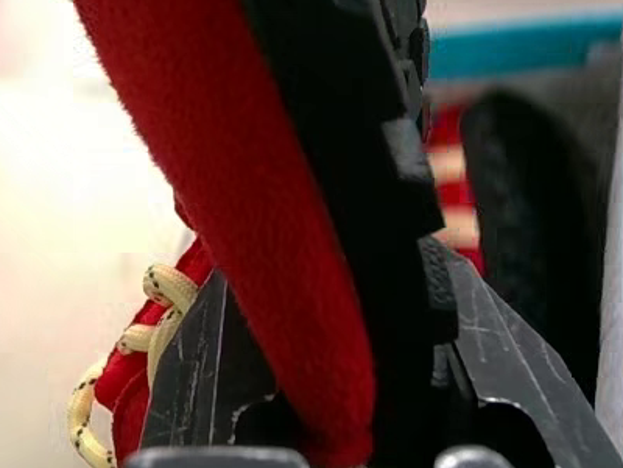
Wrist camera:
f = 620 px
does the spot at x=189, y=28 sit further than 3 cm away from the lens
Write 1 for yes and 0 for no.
1
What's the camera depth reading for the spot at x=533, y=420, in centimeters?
6.1
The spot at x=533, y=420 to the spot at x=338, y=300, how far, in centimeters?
2.3
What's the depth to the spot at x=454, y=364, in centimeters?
6.7
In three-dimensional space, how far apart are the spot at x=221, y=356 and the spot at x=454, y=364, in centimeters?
2.5
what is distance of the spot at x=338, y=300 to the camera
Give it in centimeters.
5.7
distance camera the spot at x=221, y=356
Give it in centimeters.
6.6
